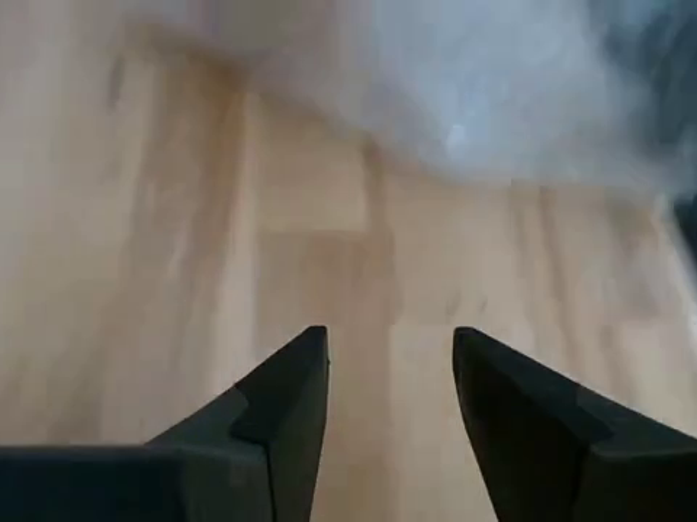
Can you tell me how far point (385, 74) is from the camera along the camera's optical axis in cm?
22.2

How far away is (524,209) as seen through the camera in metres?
0.20

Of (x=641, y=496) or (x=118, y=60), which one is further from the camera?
(x=118, y=60)

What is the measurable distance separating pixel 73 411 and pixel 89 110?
0.375 feet

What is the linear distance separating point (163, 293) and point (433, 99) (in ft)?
0.49

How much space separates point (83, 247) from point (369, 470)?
0.393 feet

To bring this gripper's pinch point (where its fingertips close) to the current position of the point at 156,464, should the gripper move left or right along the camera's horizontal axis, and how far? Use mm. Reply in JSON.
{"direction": "left", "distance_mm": 25}

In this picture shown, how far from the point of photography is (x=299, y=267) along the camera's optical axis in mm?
171

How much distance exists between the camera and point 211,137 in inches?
7.44

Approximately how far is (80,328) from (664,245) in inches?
9.34

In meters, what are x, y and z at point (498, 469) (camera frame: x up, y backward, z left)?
(-0.037, -0.082, -0.026)

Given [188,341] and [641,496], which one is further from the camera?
[188,341]

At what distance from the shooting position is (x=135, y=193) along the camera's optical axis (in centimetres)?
17.2

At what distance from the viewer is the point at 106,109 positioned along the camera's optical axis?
18.5 cm

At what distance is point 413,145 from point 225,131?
8.0 cm

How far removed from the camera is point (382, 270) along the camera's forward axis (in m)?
0.18

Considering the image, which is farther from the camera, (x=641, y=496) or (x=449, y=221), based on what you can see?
(x=449, y=221)

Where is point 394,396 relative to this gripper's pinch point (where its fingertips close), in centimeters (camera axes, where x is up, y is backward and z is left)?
(-2.5, -4.7, -0.4)

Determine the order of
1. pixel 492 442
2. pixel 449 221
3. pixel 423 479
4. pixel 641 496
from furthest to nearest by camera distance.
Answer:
pixel 449 221 > pixel 423 479 > pixel 492 442 > pixel 641 496

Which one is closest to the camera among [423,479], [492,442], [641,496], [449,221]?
[641,496]

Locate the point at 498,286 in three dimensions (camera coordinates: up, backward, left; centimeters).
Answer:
(-1.0, -18.4, -5.9)

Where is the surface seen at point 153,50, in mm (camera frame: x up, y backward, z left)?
(91, -203, 84)

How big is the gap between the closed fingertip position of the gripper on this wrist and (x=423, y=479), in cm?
6.2

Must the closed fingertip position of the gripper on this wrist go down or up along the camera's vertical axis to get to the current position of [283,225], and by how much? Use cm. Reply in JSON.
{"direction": "up", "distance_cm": 3.4}

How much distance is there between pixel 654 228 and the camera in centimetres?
21.3

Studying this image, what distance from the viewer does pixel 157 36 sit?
206 mm

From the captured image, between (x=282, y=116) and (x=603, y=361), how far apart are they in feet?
0.53
